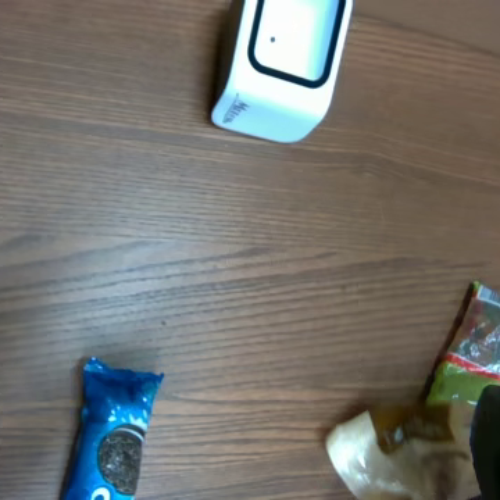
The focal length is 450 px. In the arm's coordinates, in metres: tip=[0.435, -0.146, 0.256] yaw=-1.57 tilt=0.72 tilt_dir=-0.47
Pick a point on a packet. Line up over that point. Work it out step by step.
Packet: pixel (118, 389)
Going straight down, the gripper lands at: (92, 350)
Error right in the picture ≈ 0.016 m
Error up in the picture ≈ -0.025 m
Picture right, in the arm's axes = (cos(yaw), sin(yaw)) = (cos(-1.57), sin(-1.57)) = (0.001, -1.000)
Picture up, in the arm's axes = (-sin(yaw), cos(yaw)) = (1.000, 0.001)
Move = error right * picture right + error up * picture up = 0.016 * (0.001, -1.000) + (-0.025) * (1.000, 0.001) = (-0.025, -0.016) m
New position = tip + move = (0.435, -0.146) + (-0.025, -0.016) = (0.410, -0.162) m
Distance to move = sqrt((-0.025)^2 + (-0.016)^2) = 0.030 m
Lined up before moving (within 0.02 m)? 0.030 >= 0.02, so no
